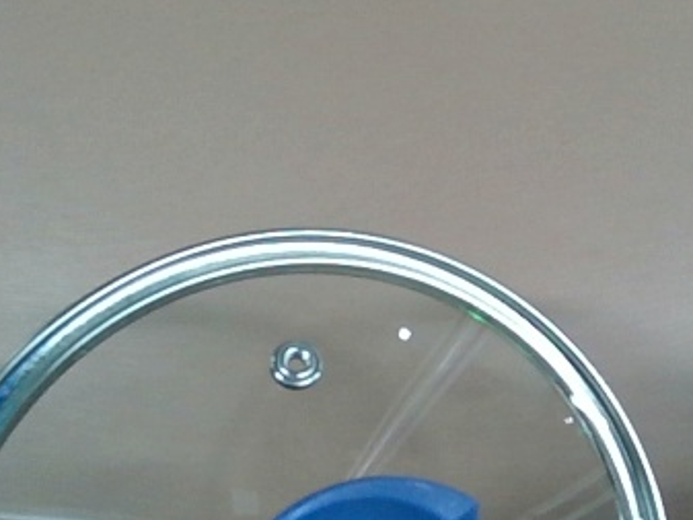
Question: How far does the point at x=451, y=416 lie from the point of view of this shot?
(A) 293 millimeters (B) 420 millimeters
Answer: (A) 293 millimeters

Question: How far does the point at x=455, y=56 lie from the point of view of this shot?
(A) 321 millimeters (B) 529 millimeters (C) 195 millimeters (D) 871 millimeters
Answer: (A) 321 millimeters

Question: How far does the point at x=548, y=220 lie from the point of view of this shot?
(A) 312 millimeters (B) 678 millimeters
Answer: (A) 312 millimeters

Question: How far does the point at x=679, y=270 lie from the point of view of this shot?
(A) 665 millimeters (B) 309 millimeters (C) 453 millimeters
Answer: (B) 309 millimeters

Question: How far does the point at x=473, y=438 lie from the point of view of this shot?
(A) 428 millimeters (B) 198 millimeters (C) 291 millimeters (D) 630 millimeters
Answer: (C) 291 millimeters

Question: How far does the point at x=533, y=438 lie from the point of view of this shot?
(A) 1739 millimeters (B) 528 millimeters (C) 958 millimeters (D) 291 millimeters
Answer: (D) 291 millimeters

